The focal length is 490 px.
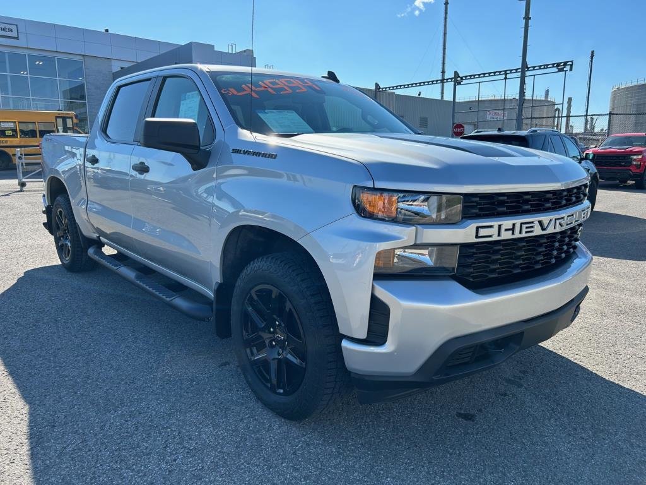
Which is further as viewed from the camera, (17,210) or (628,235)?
(17,210)

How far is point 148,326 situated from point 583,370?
3.14 meters

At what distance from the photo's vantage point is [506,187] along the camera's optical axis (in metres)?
2.12

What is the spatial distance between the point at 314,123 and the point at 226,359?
1658 millimetres

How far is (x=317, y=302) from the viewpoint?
218 cm

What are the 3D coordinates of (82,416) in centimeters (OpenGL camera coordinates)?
(-127, -92, -258)

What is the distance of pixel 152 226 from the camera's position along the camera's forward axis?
3.40 m

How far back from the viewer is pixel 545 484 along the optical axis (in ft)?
6.89

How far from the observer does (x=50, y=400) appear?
2742mm

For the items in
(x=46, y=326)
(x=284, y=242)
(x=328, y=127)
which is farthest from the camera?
(x=46, y=326)

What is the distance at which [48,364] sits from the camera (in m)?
3.18

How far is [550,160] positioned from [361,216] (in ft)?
3.97

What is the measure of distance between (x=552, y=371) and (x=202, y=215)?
240 centimetres

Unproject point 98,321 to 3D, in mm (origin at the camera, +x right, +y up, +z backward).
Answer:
(-1805, -632, -3928)

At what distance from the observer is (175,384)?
2.92 m

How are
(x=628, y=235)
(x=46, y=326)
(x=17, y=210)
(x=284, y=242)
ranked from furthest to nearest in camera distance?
1. (x=17, y=210)
2. (x=628, y=235)
3. (x=46, y=326)
4. (x=284, y=242)

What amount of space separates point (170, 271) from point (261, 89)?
140cm

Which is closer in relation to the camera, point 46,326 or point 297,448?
point 297,448

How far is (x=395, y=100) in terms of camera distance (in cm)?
3475

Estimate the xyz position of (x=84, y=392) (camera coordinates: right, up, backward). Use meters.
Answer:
(-1.38, -0.87, -2.82)

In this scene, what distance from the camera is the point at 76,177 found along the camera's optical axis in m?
4.61

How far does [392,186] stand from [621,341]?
8.77ft

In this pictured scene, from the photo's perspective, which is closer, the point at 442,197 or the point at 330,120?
the point at 442,197
